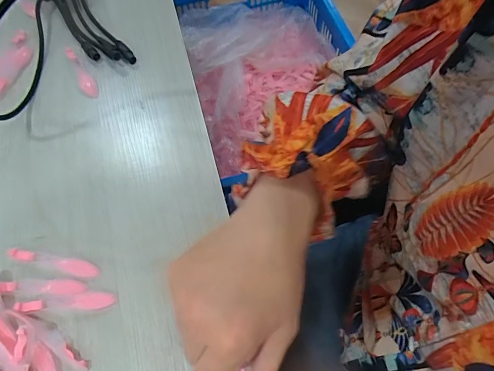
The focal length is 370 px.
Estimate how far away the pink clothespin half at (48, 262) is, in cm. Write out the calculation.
Endpoints: (7, 252), (100, 273)
Physical size ≈ 7.9 cm
Size in pixels = sqrt((100 - 7)^2 + (273 - 252)^2) = 95 px
Distance from the camera = focal length * physical size / size in pixels = 370 * 7.9 / 95 = 30.8 cm
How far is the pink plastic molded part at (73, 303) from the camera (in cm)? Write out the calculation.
Endpoints: (16, 303), (116, 300)
Physical size ≈ 7.8 cm
Size in pixels = sqrt((116 - 16)^2 + (303 - 300)^2) = 100 px
Distance from the camera = focal length * physical size / size in pixels = 370 * 7.8 / 100 = 28.9 cm
